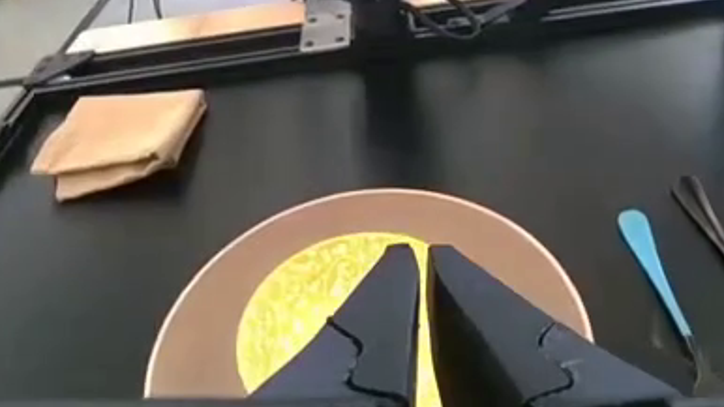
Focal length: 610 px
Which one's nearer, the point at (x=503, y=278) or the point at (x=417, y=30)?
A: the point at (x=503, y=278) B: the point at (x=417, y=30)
A
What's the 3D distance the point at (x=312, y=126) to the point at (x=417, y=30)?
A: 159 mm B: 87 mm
A
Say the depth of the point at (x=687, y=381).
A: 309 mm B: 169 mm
A
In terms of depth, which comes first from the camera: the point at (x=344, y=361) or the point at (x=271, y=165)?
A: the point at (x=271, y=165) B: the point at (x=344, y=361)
B
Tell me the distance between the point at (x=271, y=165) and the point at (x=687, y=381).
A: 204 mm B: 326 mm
B
